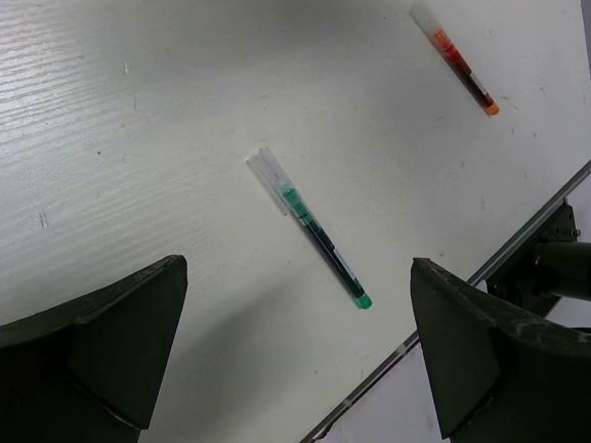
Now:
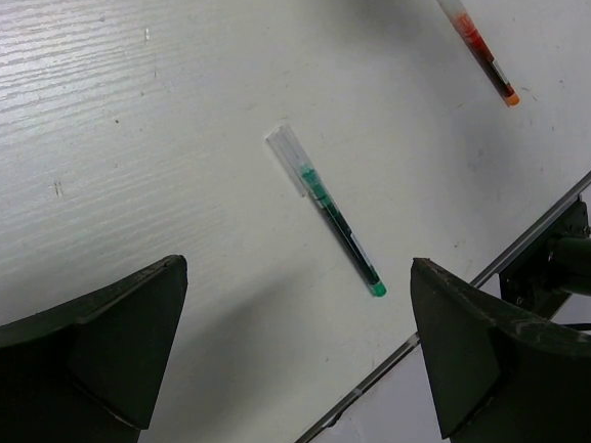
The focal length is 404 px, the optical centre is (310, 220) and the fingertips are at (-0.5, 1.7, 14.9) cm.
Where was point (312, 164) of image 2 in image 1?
[292, 184]
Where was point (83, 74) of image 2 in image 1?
[65, 109]
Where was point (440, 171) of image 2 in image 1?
[422, 183]
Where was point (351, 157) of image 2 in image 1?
[332, 174]
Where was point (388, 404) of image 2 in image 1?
[378, 414]
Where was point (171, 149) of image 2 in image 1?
[153, 177]
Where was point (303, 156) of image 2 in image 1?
[283, 176]
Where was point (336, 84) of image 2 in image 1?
[314, 105]
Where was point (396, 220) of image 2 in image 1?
[379, 233]
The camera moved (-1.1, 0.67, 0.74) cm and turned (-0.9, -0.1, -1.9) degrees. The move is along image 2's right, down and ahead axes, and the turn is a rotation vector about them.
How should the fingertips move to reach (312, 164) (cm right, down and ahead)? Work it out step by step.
Same point in image 1: (292, 184)
Lens distortion: small
Without the rotation = (292, 184) rotated by (0.9, 0.1, 1.9) degrees = (294, 177)
Shift in x = 294 - 312 = -18 px
Pixels from centre = 294 - 310 = -16 px
Depth = (focal length · move right - pixels from centre · move ahead) / shift = (404 · (-1.1) - (-16) · 0.74) / (-18) = (-444.4 - (-11.84)) / (-18) = -432.56 / (-18) = 24.0 cm
Right of the camera = (x - centre x) · depth / focal length = (312 - 310) · 24.0 / 404 = 0.1 cm
Down from the camera = (y - centre y) · depth / focal length = (164 - 220) · 24.0 / 404 = -3.3 cm
From the fingertips = (right, down, depth) - fingertips = (0.1, -3.3, 24.0) - (-0.5, 1.7, 14.9) = (0.6, -5.0, 9.1) cm
Would the fingertips close on that exact spot? no
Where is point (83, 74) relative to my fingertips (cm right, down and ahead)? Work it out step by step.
Same point in image 1: (65, 109)
Lens distortion: small
Without the rotation = (65, 109) rotated by (0.9, 0.1, 1.9) degrees = (69, 94)
Shift in y = 94 - 74 = 20 px
Pixels from centre = 94 - 220 = -126 px
Depth = (focal length · move down - pixels from centre · move ahead) / shift = (404 · 0.67 - (-126) · 0.74) / 20 = (270.68 - (-93.24)) / 20 = 363.92 / 20 = 18.2 cm
Right of the camera ≈ -10.4 cm
Down from the camera ≈ -6.7 cm
From the fingertips = (right, down, depth) - fingertips = (-10.4, -6.7, 18.2) - (-0.5, 1.7, 14.9) = (-9.9, -8.4, 3.3) cm
Would the fingertips close on that exact spot? no
